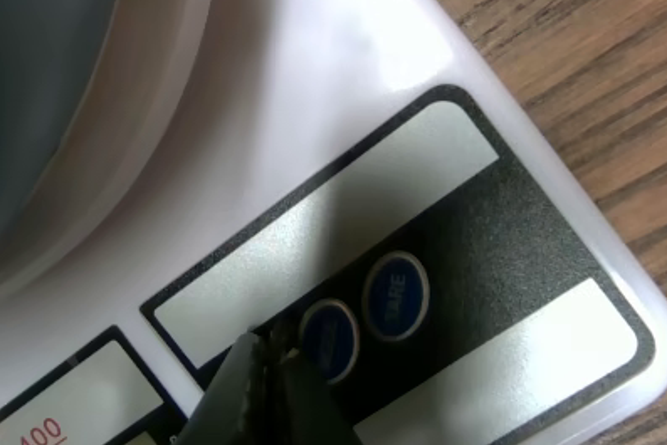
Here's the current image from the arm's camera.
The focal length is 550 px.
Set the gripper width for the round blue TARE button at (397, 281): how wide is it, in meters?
0.011 meters, roughly.
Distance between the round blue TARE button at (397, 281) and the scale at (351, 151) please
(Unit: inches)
About 0.9 inches.
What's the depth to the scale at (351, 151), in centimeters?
Looks like 9.1 centimeters.
